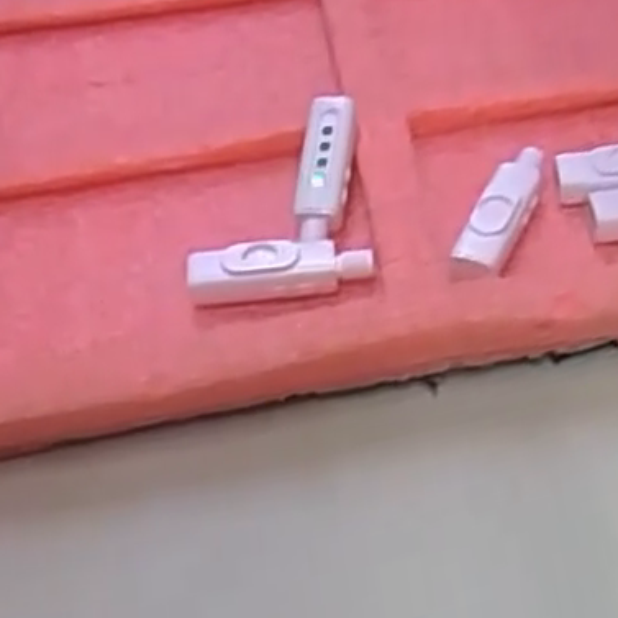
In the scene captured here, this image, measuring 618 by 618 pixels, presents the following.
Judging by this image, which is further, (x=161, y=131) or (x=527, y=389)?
(x=161, y=131)

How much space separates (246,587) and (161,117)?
7.25 inches

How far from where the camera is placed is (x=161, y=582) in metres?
0.300

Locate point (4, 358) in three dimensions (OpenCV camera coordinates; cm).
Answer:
(-8.9, 1.5, 33.0)

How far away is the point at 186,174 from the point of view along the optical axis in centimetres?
37.8

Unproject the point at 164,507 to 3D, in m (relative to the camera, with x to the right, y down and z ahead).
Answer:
(-0.041, 0.057, 0.313)

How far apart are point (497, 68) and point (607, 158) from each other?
66 mm

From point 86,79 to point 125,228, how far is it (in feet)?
0.276

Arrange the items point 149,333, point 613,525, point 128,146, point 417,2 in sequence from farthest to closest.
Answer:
point 417,2 > point 128,146 > point 149,333 > point 613,525

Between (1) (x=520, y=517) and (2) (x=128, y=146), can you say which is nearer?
(1) (x=520, y=517)

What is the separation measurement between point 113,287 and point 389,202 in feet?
0.300

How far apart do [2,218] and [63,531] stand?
0.119m

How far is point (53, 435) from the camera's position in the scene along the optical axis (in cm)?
32.1

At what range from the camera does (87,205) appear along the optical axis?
37.6 centimetres

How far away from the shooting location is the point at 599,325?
1.020 feet

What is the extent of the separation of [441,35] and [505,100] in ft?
0.159

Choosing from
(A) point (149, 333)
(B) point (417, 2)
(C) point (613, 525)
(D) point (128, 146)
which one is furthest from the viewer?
(B) point (417, 2)

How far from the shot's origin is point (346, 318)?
0.313 metres

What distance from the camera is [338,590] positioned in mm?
292

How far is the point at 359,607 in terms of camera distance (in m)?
0.289

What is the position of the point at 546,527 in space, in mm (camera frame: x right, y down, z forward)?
(65, 60, 293)

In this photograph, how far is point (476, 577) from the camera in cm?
28.9

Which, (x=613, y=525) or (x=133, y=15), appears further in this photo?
(x=133, y=15)
